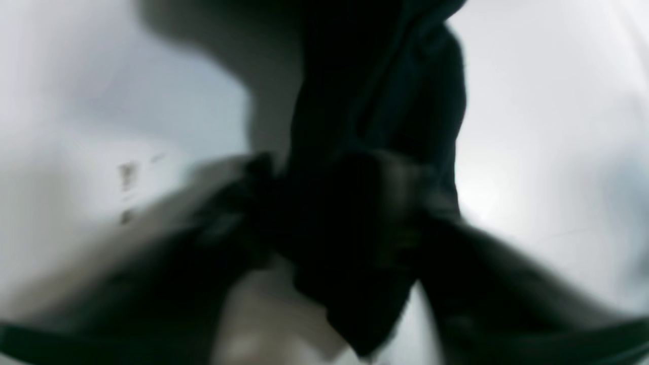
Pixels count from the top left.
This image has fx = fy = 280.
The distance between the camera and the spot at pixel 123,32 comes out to 106 millimeters.
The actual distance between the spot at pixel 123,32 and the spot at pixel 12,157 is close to 60 millimeters.
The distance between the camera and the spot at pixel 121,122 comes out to 104 millimeters.
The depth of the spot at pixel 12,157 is 94 millimeters.
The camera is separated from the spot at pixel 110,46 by 105 millimeters.
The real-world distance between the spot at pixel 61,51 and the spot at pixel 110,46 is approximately 16 millimeters.
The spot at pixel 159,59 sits 109 millimeters from the camera.
